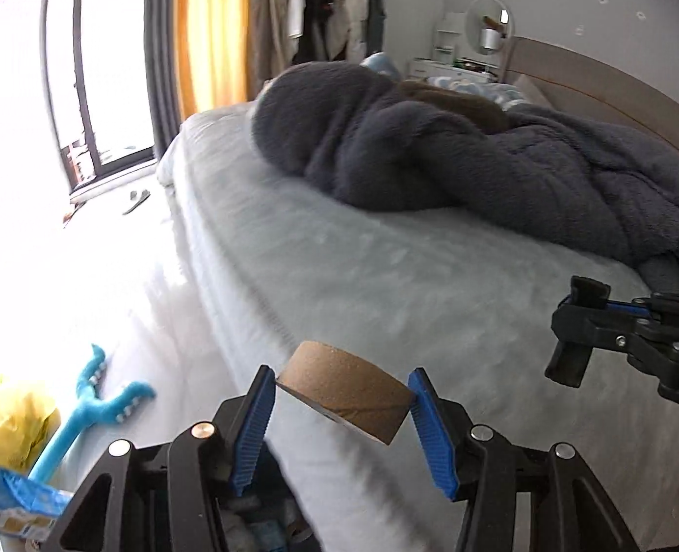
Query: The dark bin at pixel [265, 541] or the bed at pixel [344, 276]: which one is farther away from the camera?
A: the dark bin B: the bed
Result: A
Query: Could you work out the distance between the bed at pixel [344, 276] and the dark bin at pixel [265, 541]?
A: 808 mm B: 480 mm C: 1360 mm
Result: B
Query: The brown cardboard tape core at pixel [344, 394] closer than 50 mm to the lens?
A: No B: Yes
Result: A
